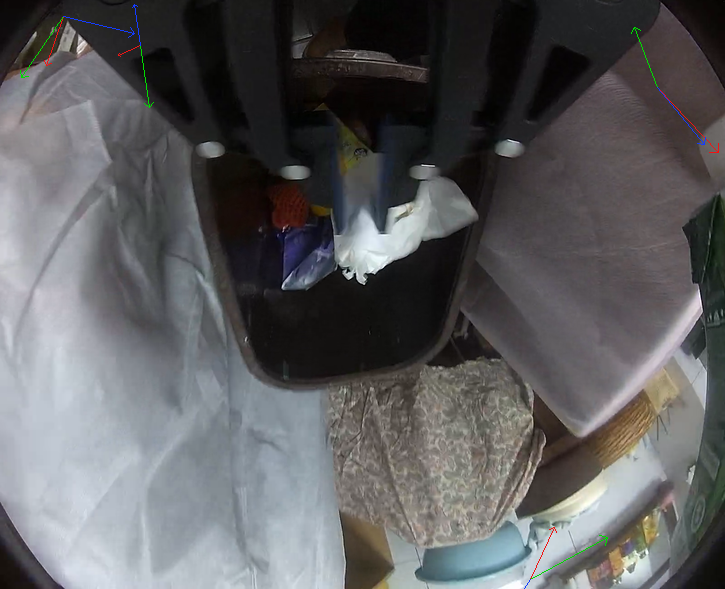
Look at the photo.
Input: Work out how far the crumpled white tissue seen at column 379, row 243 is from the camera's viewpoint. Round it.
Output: It's 13 cm away.
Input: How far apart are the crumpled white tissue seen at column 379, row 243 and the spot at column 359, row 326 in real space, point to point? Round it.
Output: Around 23 cm, point to point.
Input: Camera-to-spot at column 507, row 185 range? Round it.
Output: It's 19 cm away.
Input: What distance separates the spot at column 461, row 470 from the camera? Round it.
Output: Approximately 55 cm.
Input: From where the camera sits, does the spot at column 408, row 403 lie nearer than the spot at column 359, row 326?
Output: no
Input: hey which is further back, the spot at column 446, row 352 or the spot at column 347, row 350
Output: The spot at column 446, row 352 lies farther out.
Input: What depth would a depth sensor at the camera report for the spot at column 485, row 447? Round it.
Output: Somewhere near 57 cm.
